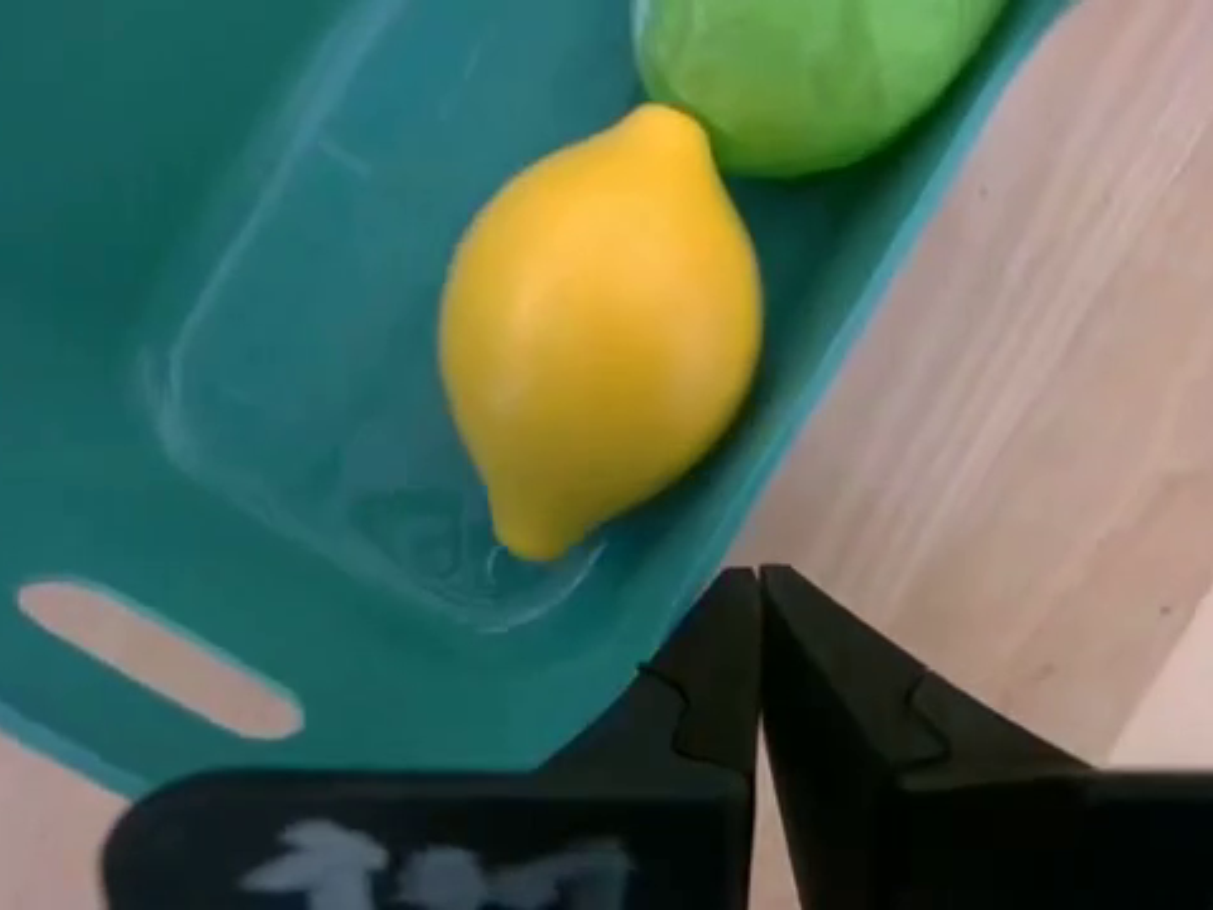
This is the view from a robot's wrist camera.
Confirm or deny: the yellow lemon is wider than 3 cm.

Yes.

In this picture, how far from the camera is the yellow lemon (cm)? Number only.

11.1

